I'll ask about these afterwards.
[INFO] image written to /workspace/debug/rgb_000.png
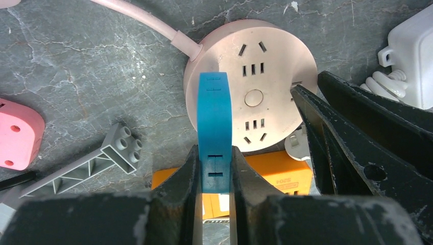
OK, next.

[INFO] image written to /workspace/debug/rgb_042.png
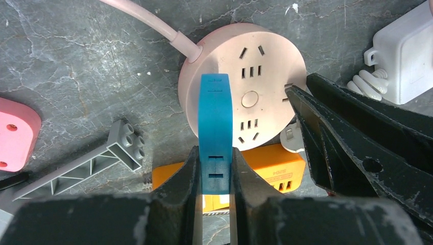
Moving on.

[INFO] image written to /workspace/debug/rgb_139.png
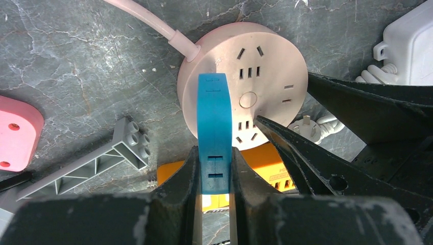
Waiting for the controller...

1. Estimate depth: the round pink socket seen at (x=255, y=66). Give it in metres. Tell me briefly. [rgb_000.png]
Roughly 0.150 meters from the viewpoint.
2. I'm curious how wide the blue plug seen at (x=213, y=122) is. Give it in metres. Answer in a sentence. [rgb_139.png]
It measures about 0.016 meters.
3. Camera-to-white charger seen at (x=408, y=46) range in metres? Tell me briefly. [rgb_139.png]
0.180 meters from the camera.
